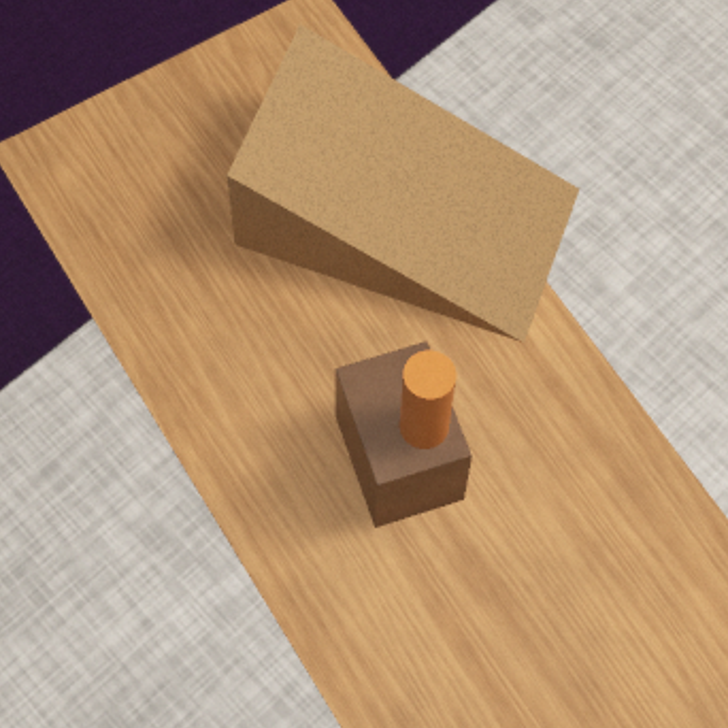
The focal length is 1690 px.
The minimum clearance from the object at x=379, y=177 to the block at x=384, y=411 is 5 centimetres.
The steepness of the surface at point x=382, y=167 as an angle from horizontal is 24°.
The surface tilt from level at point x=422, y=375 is 0°.
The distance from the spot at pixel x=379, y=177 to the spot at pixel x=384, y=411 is 15 centimetres.
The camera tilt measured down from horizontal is 65°.
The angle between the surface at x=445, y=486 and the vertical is 0°.
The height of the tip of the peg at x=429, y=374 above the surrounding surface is 6 centimetres.
